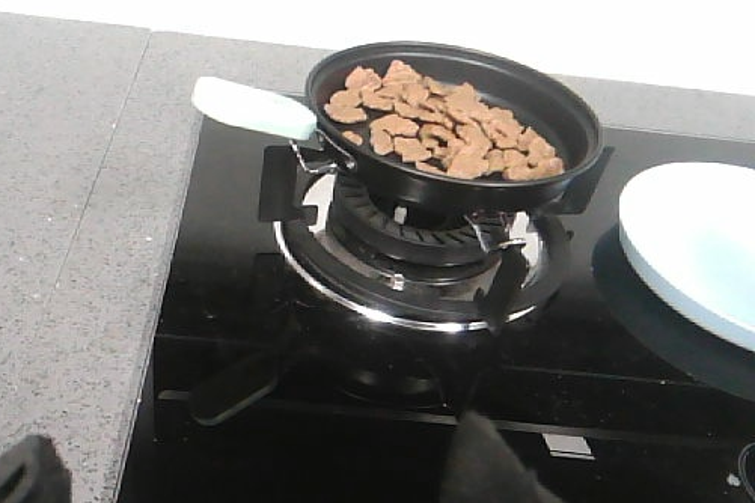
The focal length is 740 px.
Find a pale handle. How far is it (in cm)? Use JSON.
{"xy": [234, 104], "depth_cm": 32.8}
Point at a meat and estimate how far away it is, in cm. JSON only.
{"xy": [442, 128], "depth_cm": 42.5}
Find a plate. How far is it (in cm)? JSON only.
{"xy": [686, 229], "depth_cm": 48.8}
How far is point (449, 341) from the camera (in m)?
0.41
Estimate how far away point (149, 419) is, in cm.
35.1
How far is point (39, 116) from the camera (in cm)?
54.2
